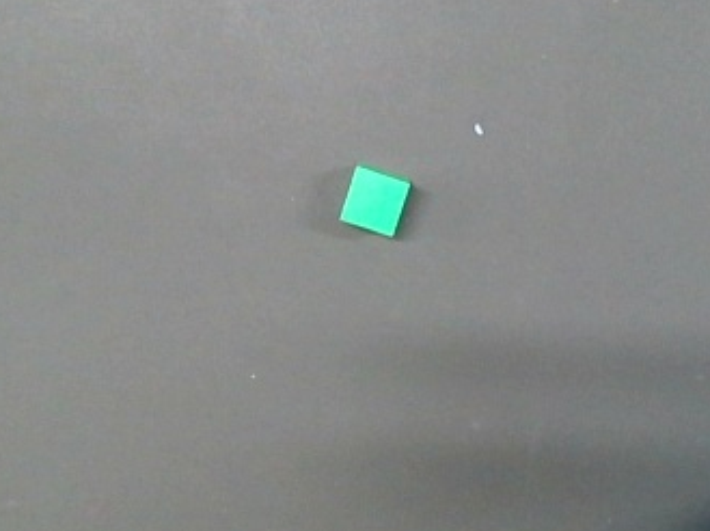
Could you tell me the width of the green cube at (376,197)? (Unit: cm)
roughly 3.6 centimeters
